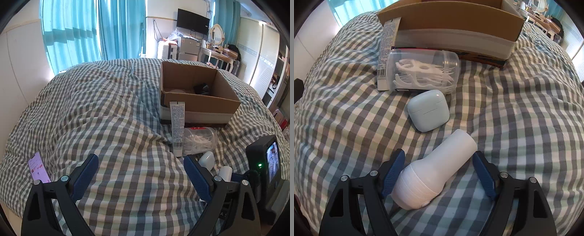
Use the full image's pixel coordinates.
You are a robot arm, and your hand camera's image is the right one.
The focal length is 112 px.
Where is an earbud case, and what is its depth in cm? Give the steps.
Position in the image: (429, 111)
Opposite edges: (410, 119), (446, 102)
Size in pixels = √((446 - 410)² + (119 - 102)²) = 40 px
Actual size ≈ 5.0 cm
Depth = focal length × actual size / size in pixels = 112 × 5.0 / 40 = 14.0 cm
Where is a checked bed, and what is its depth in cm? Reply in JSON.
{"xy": [520, 109], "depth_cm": 11.1}
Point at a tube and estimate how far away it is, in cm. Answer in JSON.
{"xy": [387, 54], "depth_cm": 12.2}
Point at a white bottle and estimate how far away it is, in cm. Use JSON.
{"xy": [437, 167], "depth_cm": 9.1}
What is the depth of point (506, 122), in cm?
11.5
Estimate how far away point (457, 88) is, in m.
0.157
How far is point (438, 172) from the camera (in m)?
0.088
